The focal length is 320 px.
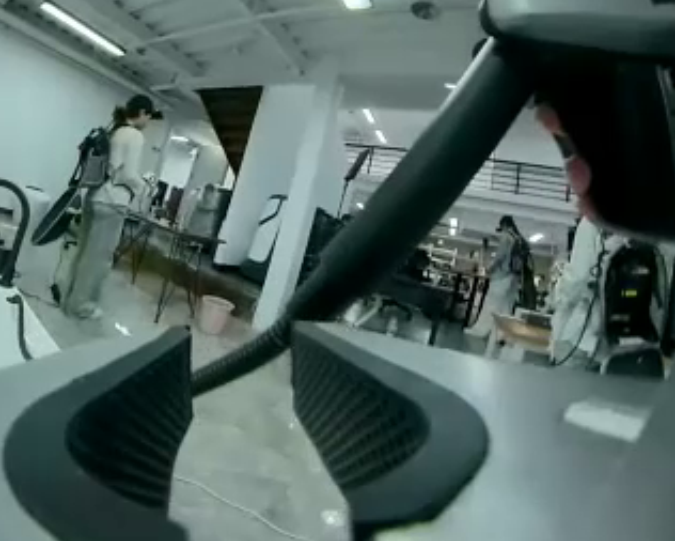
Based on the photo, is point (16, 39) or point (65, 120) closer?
point (16, 39)

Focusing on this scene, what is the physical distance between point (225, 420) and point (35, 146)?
14.570 feet

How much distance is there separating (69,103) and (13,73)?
3.101ft

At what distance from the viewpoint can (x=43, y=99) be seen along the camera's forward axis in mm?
2757

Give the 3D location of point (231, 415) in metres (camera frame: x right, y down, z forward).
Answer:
(-0.498, 0.772, 1.630)

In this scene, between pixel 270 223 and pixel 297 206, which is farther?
pixel 270 223

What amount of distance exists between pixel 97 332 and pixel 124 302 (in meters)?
0.716

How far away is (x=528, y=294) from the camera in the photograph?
14.067 ft

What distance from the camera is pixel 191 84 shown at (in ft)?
11.920

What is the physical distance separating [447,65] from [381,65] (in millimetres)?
629

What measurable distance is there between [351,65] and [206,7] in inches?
63.48

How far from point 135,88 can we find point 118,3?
1.881m

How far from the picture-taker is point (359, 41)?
2.706 metres

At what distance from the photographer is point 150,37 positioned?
8.743 ft

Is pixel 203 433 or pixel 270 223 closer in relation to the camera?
pixel 203 433

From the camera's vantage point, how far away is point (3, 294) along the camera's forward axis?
23.17 inches

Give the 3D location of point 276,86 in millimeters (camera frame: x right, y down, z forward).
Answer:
(-657, -2224, 3476)

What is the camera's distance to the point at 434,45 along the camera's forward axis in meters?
2.611

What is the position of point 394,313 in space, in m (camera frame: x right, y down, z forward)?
(0.754, 0.575, 4.603)

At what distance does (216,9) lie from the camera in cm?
229.2

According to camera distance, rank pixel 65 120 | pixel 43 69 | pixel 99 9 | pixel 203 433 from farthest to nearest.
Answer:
pixel 65 120 > pixel 43 69 > pixel 99 9 > pixel 203 433

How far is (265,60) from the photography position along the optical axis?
3.243m

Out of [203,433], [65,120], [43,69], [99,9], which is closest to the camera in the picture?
[203,433]
